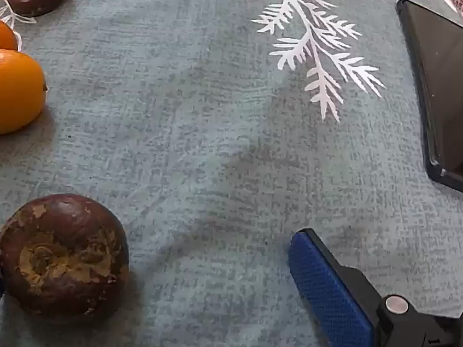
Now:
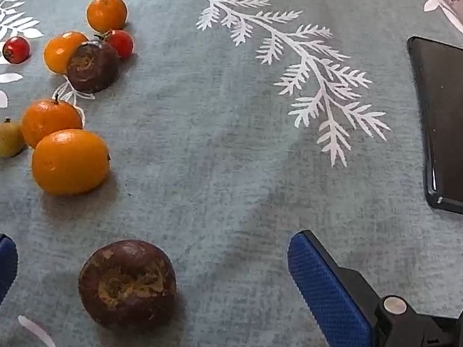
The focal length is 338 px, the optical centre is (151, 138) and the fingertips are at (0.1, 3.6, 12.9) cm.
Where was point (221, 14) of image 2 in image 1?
out of view
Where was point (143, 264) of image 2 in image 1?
[85, 233]
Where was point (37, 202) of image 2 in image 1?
out of view
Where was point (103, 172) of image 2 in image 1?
[38, 106]
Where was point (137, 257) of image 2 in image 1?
[79, 222]
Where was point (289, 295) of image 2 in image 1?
[276, 278]
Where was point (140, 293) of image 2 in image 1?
[75, 275]
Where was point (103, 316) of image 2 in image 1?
[23, 298]
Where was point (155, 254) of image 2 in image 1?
[104, 221]
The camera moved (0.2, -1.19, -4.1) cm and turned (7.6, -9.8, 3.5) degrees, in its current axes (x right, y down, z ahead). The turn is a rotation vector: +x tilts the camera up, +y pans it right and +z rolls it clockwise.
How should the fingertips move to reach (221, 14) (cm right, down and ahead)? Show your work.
Match in image 1: out of view, so can't triangulate
Depth by eye ≈ 29.6 cm
Right of the camera ≈ 6.6 cm
Down from the camera ≈ -11.6 cm
From the fingertips = (right, down, depth) - fingertips = (6.6, -11.6, 29.6) - (0.1, 3.6, 12.9) = (6.5, -15.2, 16.7) cm
Would the fingertips close on that exact spot? no
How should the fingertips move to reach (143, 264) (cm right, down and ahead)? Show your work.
Match in image 1: (85, 233)
Lens distortion: too large to triangulate
Depth by eye ≈ 12.7 cm
Right of the camera ≈ -0.3 cm
Down from the camera ≈ 5.0 cm
From the fingertips = (right, down, depth) - fingertips = (-0.3, 5.0, 12.7) - (0.1, 3.6, 12.9) = (-0.4, 1.4, -0.2) cm
Would the fingertips close on that exact spot? maybe
